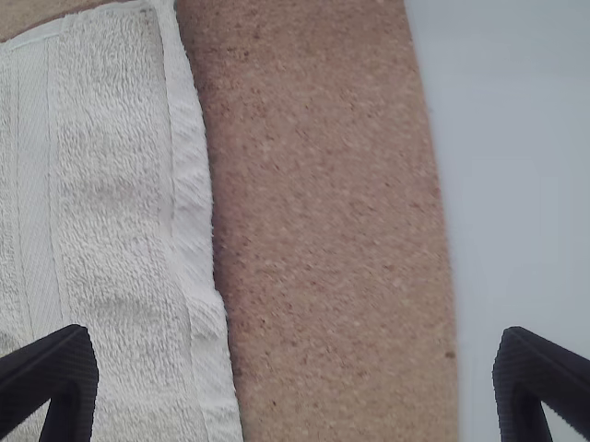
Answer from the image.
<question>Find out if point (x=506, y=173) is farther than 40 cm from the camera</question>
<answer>No</answer>
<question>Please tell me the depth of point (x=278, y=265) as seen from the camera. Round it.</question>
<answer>Looks like 18 cm.</answer>
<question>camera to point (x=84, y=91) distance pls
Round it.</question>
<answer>Roughly 18 cm.</answer>
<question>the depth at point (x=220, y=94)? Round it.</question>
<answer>It's roughly 18 cm from the lens.</answer>
